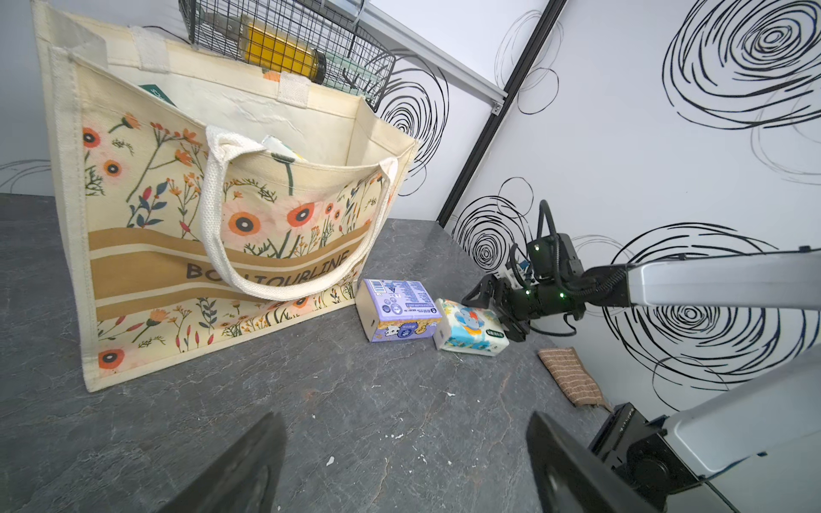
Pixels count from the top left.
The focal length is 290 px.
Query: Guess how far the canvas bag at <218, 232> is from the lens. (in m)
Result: Roughly 0.225 m from the viewpoint.
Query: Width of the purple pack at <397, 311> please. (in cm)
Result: It's about 14.4 cm across.
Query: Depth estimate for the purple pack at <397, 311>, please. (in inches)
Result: Roughly 19.6 in from the viewpoint.
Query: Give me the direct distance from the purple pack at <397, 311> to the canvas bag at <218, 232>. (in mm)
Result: I'd say 320 mm.
